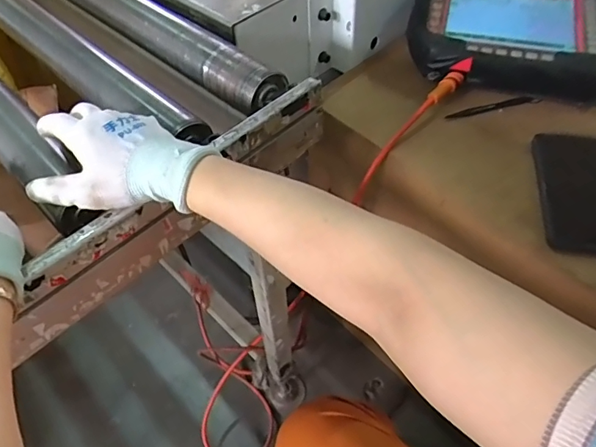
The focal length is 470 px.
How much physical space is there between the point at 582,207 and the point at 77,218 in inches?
19.92

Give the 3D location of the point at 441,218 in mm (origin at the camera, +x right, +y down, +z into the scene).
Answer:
(176, -7, 586)

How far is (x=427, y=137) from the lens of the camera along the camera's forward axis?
0.58 m

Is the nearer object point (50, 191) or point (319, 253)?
point (319, 253)

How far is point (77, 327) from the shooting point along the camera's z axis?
1.09 metres

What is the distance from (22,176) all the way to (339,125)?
40.1 cm

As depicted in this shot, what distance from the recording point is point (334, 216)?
313mm

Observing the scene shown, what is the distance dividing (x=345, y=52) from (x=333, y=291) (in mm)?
479

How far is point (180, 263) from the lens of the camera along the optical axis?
3.399 feet

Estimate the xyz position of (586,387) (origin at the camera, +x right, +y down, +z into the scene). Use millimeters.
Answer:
(128, 73, 217)

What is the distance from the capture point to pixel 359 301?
307 mm

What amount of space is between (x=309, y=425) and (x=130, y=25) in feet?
1.83

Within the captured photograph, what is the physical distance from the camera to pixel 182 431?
96.8cm

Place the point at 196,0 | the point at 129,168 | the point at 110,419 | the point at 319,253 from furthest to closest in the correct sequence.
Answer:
the point at 110,419
the point at 196,0
the point at 129,168
the point at 319,253

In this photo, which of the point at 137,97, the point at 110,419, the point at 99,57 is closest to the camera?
the point at 137,97

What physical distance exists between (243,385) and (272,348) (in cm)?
24.0

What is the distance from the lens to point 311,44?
2.191 ft

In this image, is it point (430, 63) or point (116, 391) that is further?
point (116, 391)

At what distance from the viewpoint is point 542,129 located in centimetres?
65.4

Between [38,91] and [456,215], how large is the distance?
97.1cm

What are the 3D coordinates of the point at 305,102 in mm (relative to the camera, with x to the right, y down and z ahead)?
(7, -123, 473)

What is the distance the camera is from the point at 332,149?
69.0 centimetres

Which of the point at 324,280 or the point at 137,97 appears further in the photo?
the point at 137,97
